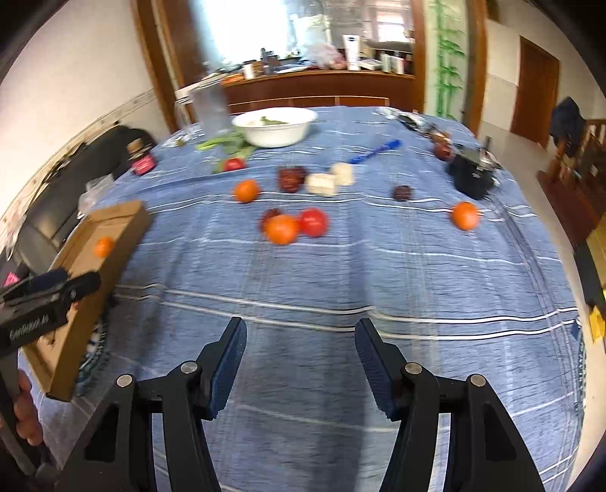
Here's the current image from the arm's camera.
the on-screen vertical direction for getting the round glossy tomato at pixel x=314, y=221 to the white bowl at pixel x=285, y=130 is up
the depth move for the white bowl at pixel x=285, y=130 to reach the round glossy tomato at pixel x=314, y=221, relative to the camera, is closer
